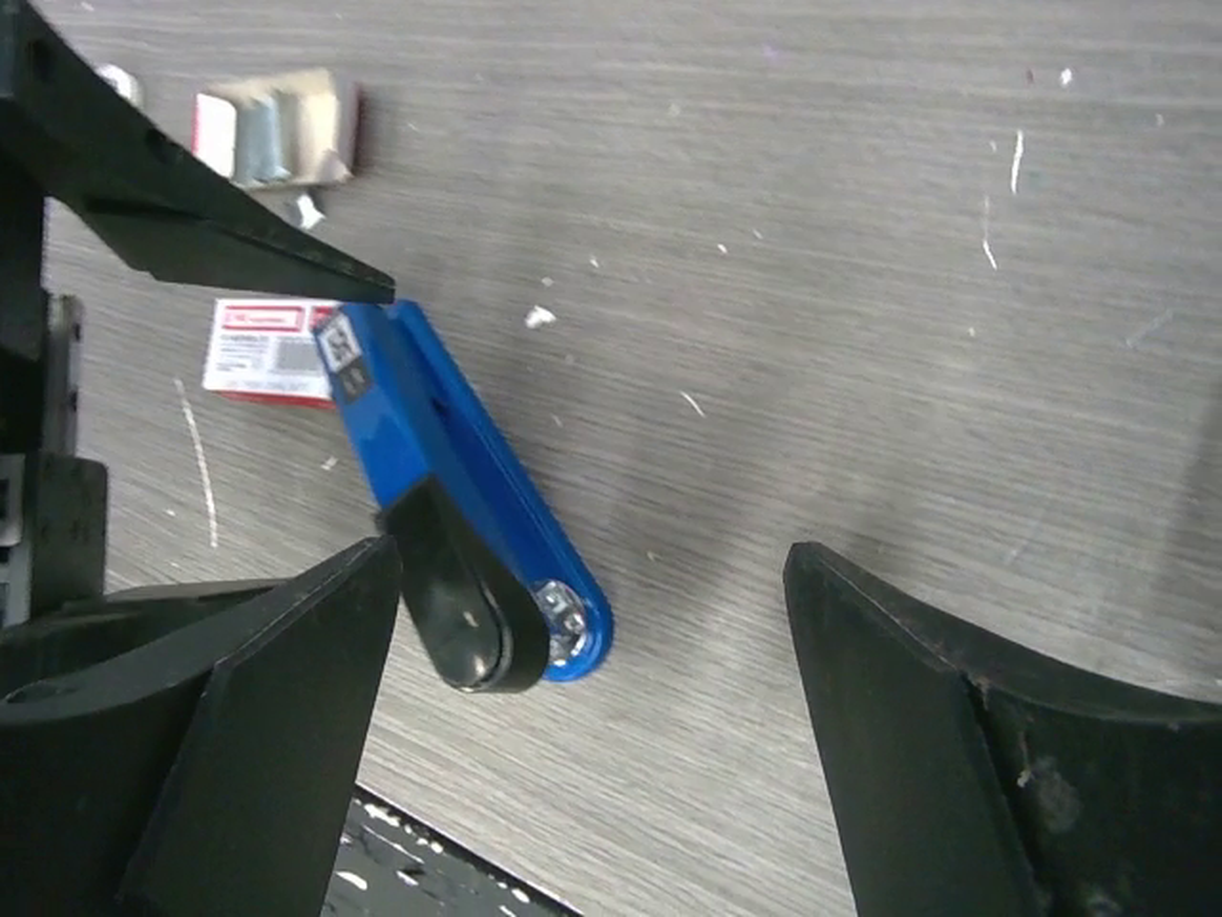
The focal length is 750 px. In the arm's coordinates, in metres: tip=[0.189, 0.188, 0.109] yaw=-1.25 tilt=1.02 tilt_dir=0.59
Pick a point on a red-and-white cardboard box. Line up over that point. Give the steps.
Red-and-white cardboard box: pixel (264, 362)
Where the gripper would land: (715, 547)
Offset right in the picture ~ -0.173 m
Offset up in the picture ~ 0.071 m
Picture right, in the arm's axes = (cos(yaw), sin(yaw)) = (cos(-1.25), sin(-1.25)) = (0.315, -0.949)
Picture up, in the arm's axes = (-sin(yaw), cos(yaw)) = (0.949, 0.315)
Move = offset right * picture right + offset up * picture up = -0.173 * (0.315, -0.949) + 0.071 * (0.949, 0.315) = (0.013, 0.187) m
New position = tip + move = (0.189, 0.188) + (0.013, 0.187) = (0.202, 0.375) m
Distance to move = sqrt(0.013**2 + 0.187**2) = 0.187 m
Already lined up (within 0.02 m)? 0.187 >= 0.02, so no
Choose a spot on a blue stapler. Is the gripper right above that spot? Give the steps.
Blue stapler: pixel (506, 606)
Where the gripper would land: (715, 547)
Offset right in the picture ~ -0.044 m
Offset up in the picture ~ -0.015 m
Picture right, in the arm's axes = (cos(yaw), sin(yaw)) = (cos(-1.25), sin(-1.25)) = (0.315, -0.949)
Picture up, in the arm's axes = (-sin(yaw), cos(yaw)) = (0.949, 0.315)
Move = offset right * picture right + offset up * picture up = -0.044 * (0.315, -0.949) + (-0.015) * (0.949, 0.315) = (-0.028, 0.037) m
New position = tip + move = (0.189, 0.188) + (-0.028, 0.037) = (0.161, 0.225) m
Distance to move = sqrt((-0.028)**2 + 0.037**2) = 0.046 m
Lined up (within 0.02 m)? 0.046 >= 0.02, so no
